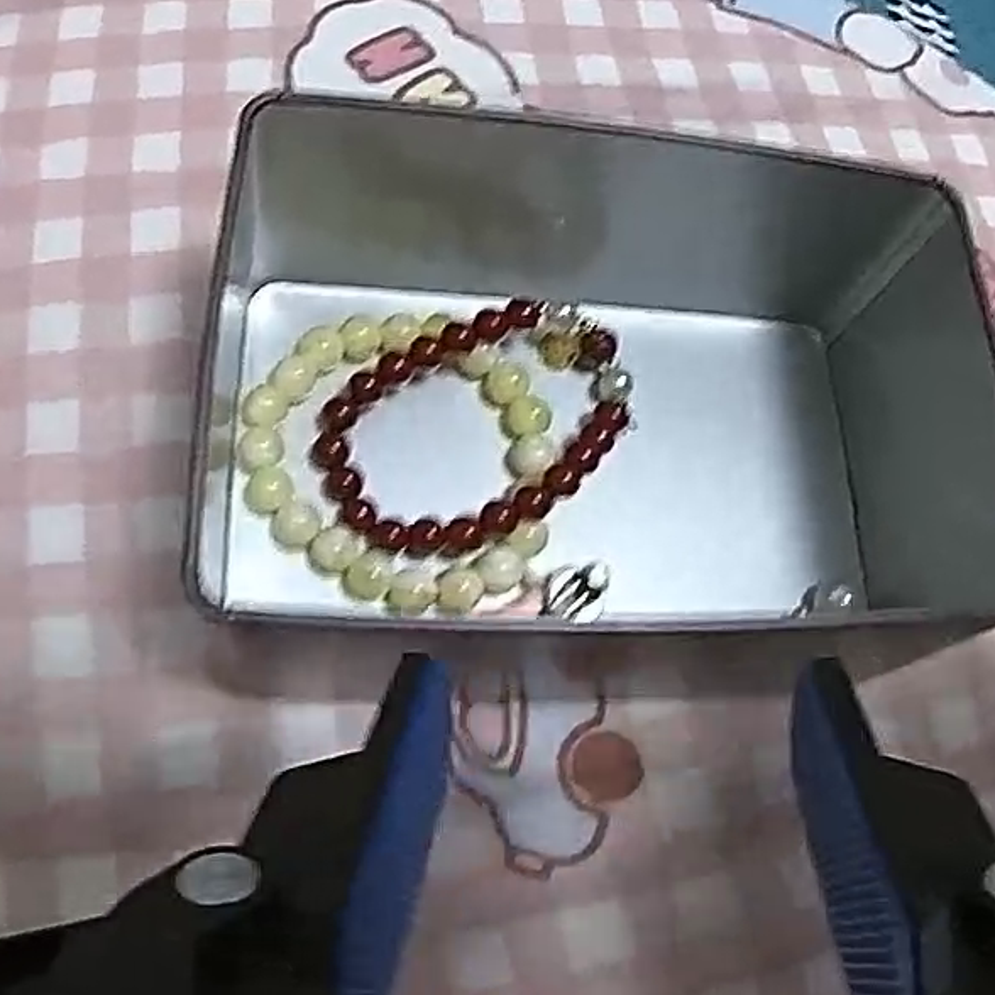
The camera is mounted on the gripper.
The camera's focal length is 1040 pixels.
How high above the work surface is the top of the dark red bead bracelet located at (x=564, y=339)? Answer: 1.6 centimetres
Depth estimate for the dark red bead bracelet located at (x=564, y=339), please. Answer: 23.6 centimetres
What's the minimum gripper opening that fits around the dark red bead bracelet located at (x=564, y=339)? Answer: 4.6 centimetres
